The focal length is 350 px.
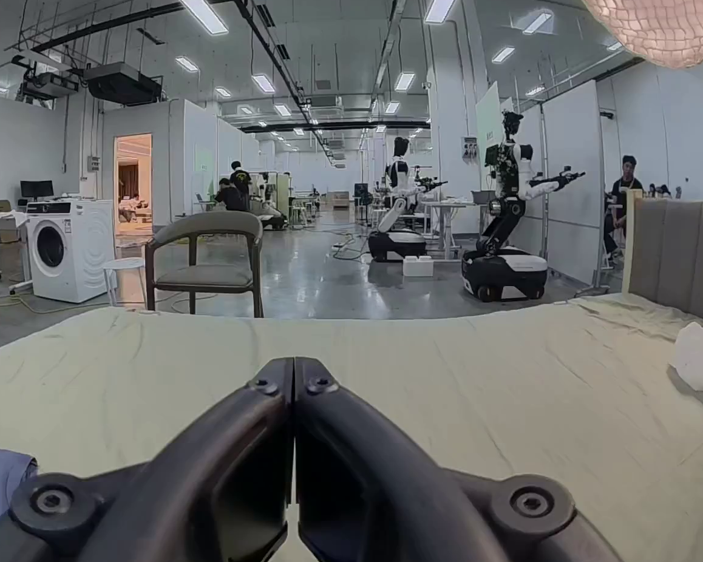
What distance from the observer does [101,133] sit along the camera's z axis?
6034mm

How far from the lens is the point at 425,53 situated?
572.4 cm

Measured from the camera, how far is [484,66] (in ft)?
17.448

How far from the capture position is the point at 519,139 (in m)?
2.593

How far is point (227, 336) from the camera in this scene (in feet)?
2.949

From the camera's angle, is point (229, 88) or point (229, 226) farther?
point (229, 88)

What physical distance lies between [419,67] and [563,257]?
5.685 m

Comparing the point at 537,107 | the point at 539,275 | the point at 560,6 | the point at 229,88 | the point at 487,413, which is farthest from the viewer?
the point at 229,88

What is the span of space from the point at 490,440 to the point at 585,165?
2.959 meters

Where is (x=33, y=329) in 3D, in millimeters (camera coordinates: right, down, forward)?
(-2031, 453, 1597)

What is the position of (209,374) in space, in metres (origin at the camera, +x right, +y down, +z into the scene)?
(-0.295, 0.212, 0.690)

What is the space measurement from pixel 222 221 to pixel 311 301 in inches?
47.40

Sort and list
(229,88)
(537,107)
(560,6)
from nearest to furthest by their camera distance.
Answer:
(537,107), (560,6), (229,88)

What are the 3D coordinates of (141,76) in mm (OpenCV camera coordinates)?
(-4188, -4031, 5128)

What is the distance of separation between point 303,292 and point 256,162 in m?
5.398

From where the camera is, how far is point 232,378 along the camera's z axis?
26.82 inches

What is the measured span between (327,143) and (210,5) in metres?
4.539

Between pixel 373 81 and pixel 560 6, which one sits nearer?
pixel 560 6

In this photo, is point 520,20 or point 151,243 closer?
point 151,243

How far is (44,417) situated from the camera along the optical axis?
41.9cm

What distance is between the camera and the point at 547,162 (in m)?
3.151

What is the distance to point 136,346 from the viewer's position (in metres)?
0.761

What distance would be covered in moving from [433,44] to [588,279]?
5152mm
